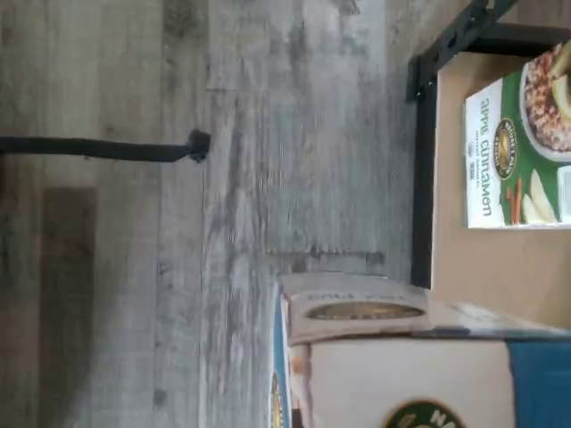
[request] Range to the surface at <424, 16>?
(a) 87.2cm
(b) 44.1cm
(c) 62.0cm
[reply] (c)
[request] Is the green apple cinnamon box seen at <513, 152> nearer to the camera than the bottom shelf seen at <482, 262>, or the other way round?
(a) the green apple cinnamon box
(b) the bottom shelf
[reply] (a)
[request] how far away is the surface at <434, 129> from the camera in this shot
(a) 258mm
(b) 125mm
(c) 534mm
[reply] (c)
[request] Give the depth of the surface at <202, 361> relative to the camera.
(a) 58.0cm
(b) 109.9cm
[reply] (a)
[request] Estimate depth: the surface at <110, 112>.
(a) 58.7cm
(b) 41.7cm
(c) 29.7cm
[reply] (a)
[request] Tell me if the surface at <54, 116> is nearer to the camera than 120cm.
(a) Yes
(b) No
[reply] (a)
